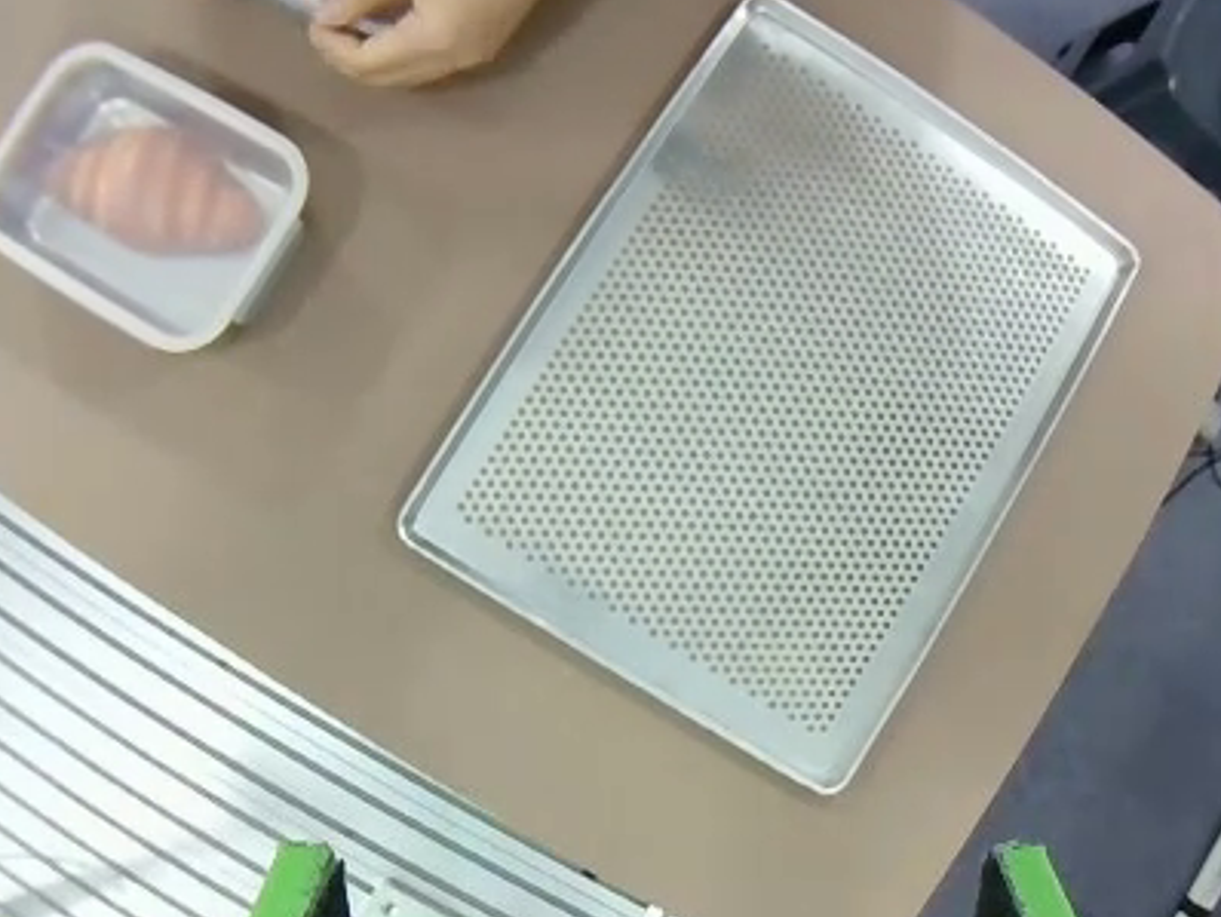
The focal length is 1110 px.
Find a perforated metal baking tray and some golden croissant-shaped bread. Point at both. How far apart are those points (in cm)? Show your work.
Perforated metal baking tray: pixel (737, 461), depth ≈ 64.8 cm
Golden croissant-shaped bread: pixel (145, 185), depth ≈ 56.2 cm
Offset across the image ≈ 37.2 cm
Depth offset = 64.8 − 56.2 = 8.6 cm
Distance = √(offset across the image² + depth offset²) = √(37.2² + 8.6²) = 38.2 cm
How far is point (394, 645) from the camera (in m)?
0.630
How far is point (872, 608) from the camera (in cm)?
65.9
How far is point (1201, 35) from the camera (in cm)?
117.1
